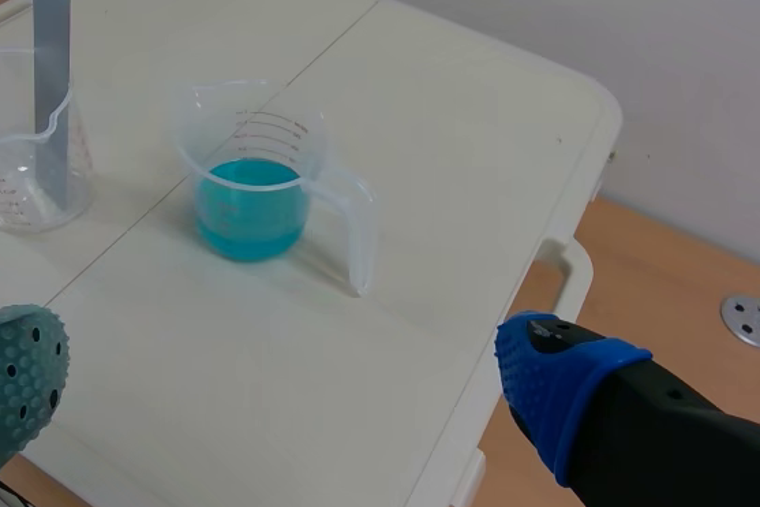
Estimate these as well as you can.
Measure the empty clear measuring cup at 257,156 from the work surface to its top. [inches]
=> ~3.2 inches
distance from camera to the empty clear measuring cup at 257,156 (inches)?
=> ~14.6 inches
